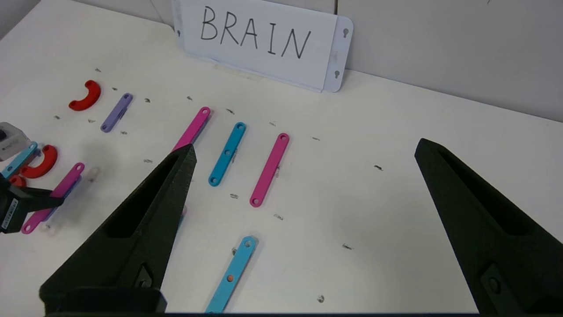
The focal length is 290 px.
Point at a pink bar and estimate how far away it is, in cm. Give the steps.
Position in the image: (276, 154)
Opposite edges: (253, 206), (285, 133)
Size in pixels = sqrt((285 - 253)^2 + (206 - 133)^2) = 80 px
Physical size ≈ 13.0 cm
Distance from the camera = focal length * physical size / size in pixels = 290 * 13.0 / 80 = 47.1 cm
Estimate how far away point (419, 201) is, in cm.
40.2
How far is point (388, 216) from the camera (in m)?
0.399
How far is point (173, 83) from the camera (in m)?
0.554
